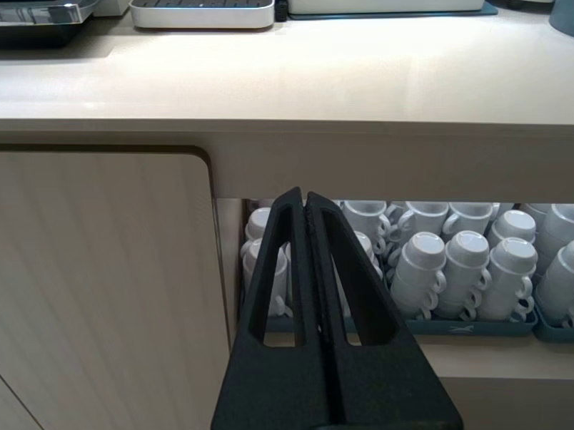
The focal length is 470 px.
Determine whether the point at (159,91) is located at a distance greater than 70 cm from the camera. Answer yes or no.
no

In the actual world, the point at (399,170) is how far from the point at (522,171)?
12.8 cm

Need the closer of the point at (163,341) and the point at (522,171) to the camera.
the point at (522,171)

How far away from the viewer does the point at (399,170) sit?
49.5 cm

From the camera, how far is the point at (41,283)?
60.7 cm

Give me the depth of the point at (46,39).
56.7 cm

